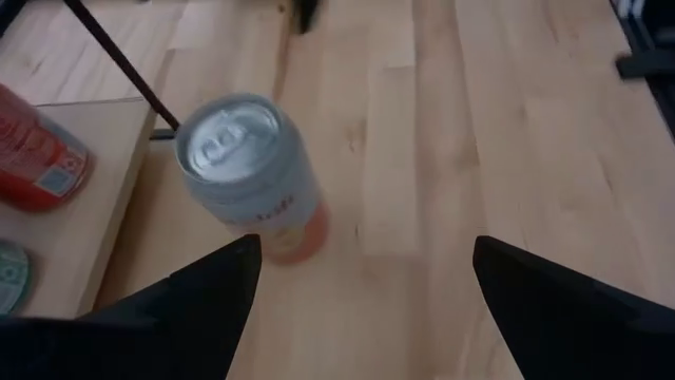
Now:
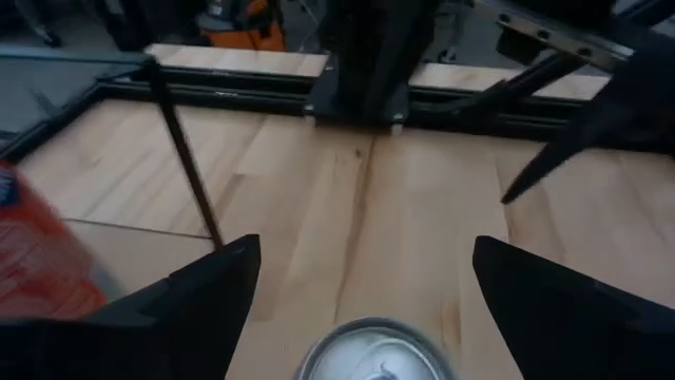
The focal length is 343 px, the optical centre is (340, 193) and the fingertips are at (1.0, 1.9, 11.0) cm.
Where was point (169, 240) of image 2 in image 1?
[121, 106]
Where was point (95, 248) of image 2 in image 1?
[62, 123]
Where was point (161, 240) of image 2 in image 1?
[115, 107]
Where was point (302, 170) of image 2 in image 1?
[229, 33]
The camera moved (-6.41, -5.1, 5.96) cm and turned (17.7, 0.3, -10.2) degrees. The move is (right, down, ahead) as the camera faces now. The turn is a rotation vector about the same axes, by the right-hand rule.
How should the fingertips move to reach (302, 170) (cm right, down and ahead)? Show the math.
Match in image 1: (229, 33)
Lens distortion: small
With the camera's turn undone = (229, 33) rotated by (-17.7, -0.3, 10.2) degrees = (256, 133)
Parallax in x = 256 - 302 = -46 px
Pixels from centre = 256 - 340 = -84 px
Depth = (focal length · move right - pixels from centre · move ahead) / parallax = (343 · (-6.41) - (-84) · 5.96) / (-46) = (-2198.63 - (-500.64)) / (-46) = -1697.99 / (-46) = 36.9 cm
Right of the camera = (x - centre x) · depth / focal length = (302 - 340) · 36.9 / 343 = -4.1 cm
Down from the camera = (y - centre y) · depth / focal length = (170 - 193) · 36.9 / 343 = -2.5 cm
From the fingertips = (right, down, depth) - fingertips = (-4.1, -2.5, 36.9) - (1.0, 1.9, 11.0) = (-5.1, -4.4, 25.9) cm
Between the fingers? no
